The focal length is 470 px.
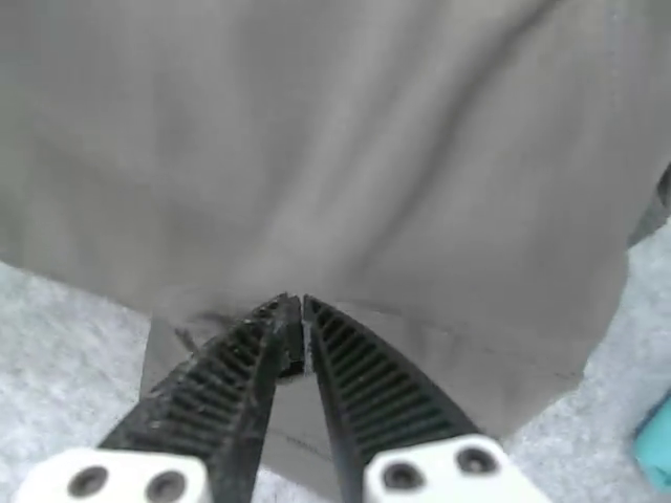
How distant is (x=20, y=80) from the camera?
137 mm

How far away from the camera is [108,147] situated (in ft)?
0.473

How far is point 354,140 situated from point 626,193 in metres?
0.083

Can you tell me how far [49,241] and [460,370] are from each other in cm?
14.3

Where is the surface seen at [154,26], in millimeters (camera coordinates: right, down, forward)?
(-48, -61, 132)

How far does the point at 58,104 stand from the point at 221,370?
0.096m

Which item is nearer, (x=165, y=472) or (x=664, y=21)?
(x=165, y=472)

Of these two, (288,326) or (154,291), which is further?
(154,291)

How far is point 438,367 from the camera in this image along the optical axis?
16.2 cm

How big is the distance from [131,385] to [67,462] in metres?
0.109

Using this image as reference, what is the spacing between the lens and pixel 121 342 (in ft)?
0.557

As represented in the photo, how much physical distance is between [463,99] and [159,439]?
0.372 ft

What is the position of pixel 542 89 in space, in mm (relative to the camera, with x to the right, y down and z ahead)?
(59, -44, 133)

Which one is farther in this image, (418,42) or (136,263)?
(136,263)

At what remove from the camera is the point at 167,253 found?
157mm

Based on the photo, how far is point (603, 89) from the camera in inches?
5.34

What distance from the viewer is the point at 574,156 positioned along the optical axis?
0.140m

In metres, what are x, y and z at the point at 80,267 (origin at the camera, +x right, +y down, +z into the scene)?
(-0.083, 0.007, 0.159)

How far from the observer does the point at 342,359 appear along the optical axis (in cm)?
10.5

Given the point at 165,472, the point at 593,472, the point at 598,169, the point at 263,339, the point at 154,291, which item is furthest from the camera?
the point at 593,472

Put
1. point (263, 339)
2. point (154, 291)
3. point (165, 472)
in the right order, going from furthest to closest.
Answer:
point (154, 291)
point (263, 339)
point (165, 472)

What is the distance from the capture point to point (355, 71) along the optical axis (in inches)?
5.29

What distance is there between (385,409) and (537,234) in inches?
3.29
